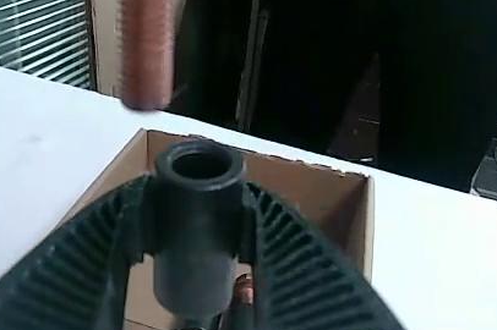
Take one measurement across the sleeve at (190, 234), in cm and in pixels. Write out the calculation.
Actual size ≈ 1.9 cm
Opposite edges: (157, 234), (242, 235)
Size in pixels = √((242 − 157)² + (235 − 234)²) = 85 px
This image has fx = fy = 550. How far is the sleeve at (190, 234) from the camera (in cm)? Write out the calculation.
Distance from the camera = focal length × actual size ÷ size in pixels = 550 × 1.9 ÷ 85 = 12.3 cm
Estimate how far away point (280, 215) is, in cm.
11.7
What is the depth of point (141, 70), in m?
0.101
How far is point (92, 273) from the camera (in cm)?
9.7
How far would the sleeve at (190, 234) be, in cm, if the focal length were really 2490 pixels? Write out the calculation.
Distance from the camera = focal length × actual size ÷ size in pixels = 2490 × 1.9 ÷ 85 = 55.7 cm
